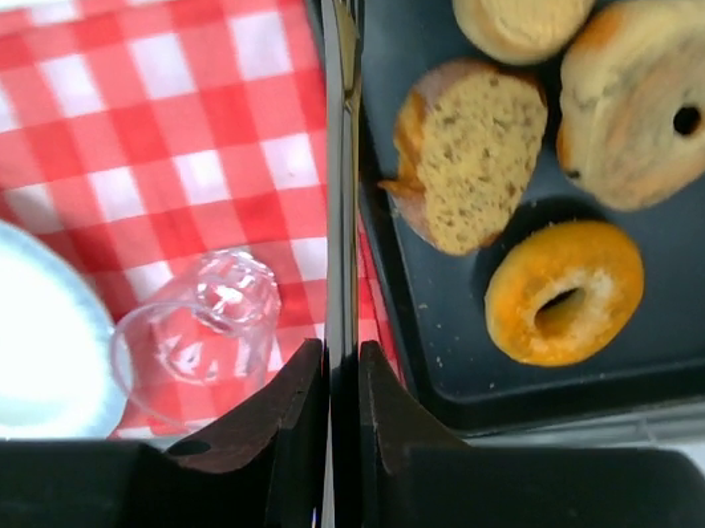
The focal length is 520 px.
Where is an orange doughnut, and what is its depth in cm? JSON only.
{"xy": [564, 291], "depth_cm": 30.7}
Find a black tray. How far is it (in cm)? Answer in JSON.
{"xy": [697, 341], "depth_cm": 35.2}
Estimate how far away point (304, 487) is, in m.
0.098
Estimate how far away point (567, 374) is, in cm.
37.1
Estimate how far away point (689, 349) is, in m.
0.355
